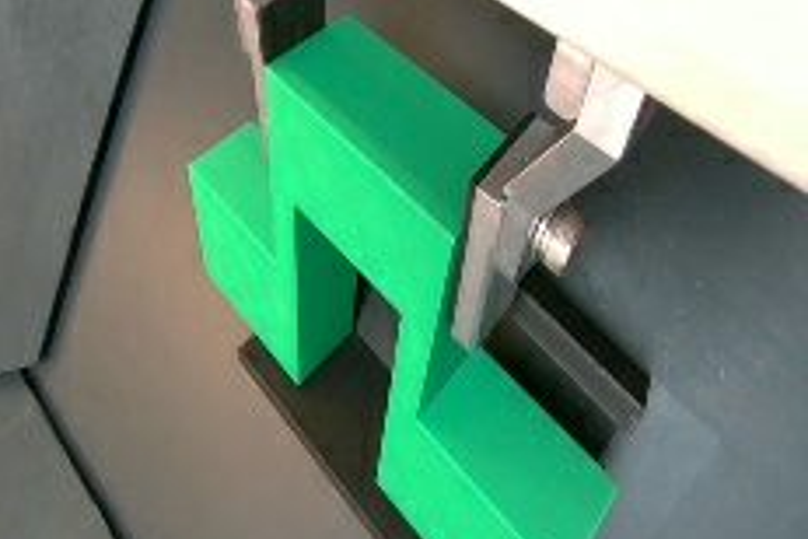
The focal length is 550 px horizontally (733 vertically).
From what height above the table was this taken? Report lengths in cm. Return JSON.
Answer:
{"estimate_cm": 20.4}
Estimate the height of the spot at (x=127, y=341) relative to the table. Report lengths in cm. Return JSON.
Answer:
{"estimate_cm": 0.0}
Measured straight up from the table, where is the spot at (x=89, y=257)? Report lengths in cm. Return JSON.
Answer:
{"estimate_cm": 0.0}
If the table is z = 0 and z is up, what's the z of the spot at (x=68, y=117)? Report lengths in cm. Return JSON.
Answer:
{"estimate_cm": 2.1}
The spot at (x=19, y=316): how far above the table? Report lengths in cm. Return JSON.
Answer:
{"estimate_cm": 1.9}
